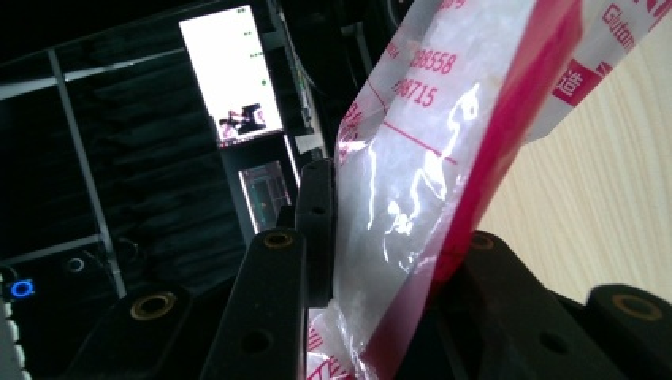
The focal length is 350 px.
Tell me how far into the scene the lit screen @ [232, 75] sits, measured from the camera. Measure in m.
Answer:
approx. 1.86 m
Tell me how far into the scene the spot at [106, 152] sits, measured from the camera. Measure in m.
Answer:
approx. 2.48 m
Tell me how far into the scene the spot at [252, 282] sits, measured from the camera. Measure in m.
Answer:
approx. 0.06 m
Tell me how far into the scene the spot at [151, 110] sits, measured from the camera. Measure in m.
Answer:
approx. 2.50 m
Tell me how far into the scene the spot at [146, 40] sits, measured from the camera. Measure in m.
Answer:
approx. 2.56 m
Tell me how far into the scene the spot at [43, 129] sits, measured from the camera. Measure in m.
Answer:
approx. 2.50 m
